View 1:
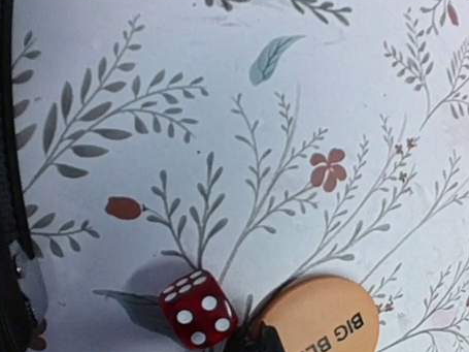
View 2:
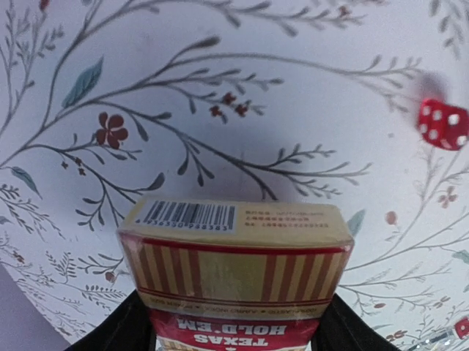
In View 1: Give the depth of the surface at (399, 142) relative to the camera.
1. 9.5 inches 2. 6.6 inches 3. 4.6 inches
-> 3.
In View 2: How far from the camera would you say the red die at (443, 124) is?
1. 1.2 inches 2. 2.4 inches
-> 2.
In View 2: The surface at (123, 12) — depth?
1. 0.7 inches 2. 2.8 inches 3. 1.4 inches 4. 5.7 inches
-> 2.
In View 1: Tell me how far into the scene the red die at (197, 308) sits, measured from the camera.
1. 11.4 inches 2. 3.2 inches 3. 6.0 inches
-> 2.
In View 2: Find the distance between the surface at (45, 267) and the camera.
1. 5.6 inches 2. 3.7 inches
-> 1.
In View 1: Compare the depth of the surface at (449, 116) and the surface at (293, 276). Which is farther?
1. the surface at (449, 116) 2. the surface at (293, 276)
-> 1.
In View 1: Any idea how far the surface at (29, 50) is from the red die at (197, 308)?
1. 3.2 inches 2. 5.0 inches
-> 1.
